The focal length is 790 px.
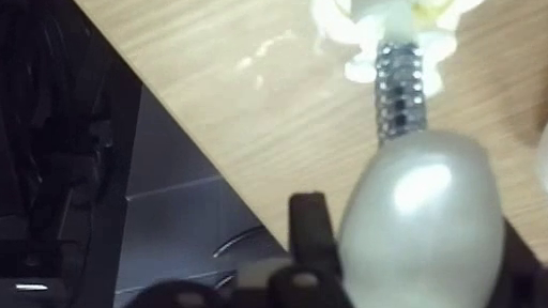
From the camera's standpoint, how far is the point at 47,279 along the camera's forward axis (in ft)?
1.321

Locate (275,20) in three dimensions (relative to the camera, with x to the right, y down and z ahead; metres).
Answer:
(0.001, -0.055, 0.327)

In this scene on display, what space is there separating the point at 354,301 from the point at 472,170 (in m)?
0.032

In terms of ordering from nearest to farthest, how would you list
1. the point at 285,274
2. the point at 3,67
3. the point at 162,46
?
the point at 285,274 → the point at 162,46 → the point at 3,67

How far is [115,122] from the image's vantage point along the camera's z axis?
0.535 meters

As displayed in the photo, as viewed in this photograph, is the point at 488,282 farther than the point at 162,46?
No

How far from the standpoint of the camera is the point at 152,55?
0.333 m

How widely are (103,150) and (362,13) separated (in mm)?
335

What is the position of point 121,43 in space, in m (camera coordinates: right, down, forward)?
(-0.064, -0.046, 0.327)

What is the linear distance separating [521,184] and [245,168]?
141 mm

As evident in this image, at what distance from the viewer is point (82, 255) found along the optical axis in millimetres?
433

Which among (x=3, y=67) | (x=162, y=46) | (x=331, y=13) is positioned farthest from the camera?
(x=3, y=67)

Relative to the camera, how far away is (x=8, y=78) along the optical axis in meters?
0.383

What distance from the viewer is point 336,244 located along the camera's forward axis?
0.143 meters

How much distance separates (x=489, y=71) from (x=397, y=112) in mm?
197

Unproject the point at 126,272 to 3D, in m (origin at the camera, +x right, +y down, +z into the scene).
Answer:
(-0.173, 0.139, 0.917)

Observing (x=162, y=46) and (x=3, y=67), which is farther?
(x=3, y=67)

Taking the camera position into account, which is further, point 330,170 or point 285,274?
point 330,170

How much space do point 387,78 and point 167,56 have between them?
0.174 metres

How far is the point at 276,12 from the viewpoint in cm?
32.3

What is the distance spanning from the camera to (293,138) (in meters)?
0.371

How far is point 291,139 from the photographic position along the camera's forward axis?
371 millimetres
